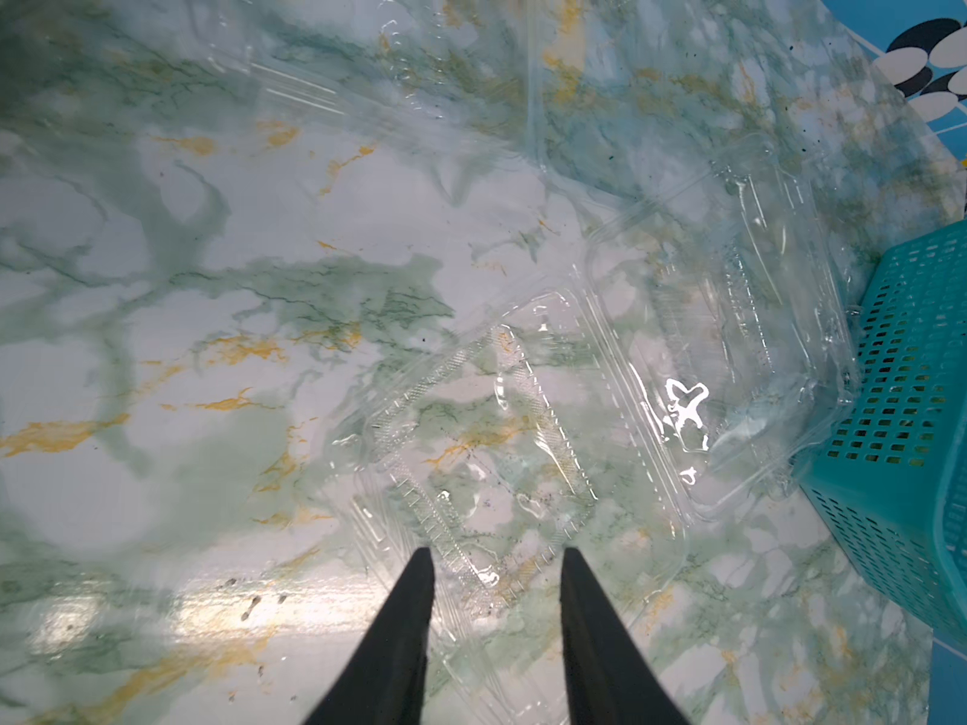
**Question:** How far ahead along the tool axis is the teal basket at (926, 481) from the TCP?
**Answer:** 0.139 metres ahead.

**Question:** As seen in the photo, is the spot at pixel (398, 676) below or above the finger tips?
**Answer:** In the photo, the spot at pixel (398, 676) is below the finger tips.

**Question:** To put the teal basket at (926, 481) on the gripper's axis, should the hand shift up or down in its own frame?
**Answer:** The gripper should go down.

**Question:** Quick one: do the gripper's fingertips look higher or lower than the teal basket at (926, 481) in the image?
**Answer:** In the image, the gripper's fingertips appear lower than the teal basket at (926, 481).

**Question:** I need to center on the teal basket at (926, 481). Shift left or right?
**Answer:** That's right.

